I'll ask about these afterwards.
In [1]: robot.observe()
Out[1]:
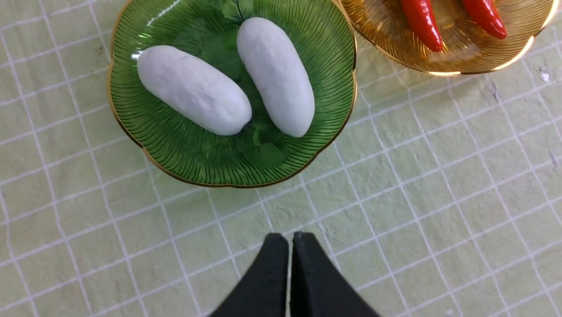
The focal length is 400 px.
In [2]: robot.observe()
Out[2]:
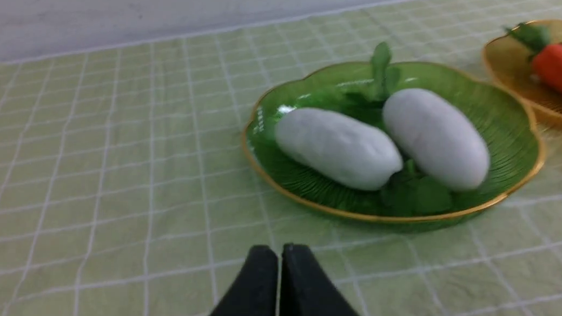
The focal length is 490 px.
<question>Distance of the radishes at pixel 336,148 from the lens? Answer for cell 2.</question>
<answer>395 mm</answer>
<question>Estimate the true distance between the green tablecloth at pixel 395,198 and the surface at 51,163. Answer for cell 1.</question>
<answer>357 mm</answer>
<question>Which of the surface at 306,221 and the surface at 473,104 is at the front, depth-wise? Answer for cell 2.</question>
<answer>the surface at 306,221</answer>
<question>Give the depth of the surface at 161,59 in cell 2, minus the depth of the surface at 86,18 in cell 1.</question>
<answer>243 mm</answer>
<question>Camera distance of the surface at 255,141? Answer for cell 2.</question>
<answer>440 mm</answer>
